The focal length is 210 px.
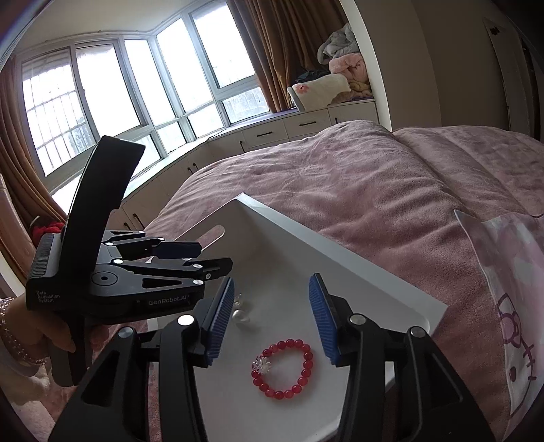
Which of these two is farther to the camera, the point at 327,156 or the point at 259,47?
the point at 259,47

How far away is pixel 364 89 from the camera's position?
1214 millimetres

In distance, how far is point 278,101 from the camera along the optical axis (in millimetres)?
1760

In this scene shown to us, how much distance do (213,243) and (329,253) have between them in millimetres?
206

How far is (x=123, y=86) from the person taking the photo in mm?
1369

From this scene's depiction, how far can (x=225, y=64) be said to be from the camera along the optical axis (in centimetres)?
172.0

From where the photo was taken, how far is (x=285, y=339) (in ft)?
0.685

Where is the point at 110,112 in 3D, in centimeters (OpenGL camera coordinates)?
(-151.8, 107.2, -129.8)

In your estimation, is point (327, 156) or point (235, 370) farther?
point (327, 156)

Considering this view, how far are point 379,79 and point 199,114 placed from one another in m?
2.050

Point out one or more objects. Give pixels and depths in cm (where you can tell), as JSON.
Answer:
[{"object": "silver brooch", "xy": [261, 366], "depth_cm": 18.6}, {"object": "red bead bracelet", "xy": [284, 368]}]

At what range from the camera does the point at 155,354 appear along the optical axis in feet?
0.201

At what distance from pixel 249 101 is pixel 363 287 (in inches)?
92.63

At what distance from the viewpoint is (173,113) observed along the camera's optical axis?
211.4cm

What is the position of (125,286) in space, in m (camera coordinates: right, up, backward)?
(-0.083, -0.034, -0.094)

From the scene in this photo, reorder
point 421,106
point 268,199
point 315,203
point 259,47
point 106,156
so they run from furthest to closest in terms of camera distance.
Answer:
point 259,47, point 421,106, point 268,199, point 315,203, point 106,156

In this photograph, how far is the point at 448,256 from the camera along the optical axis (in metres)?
0.159

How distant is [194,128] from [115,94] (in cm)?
115.4
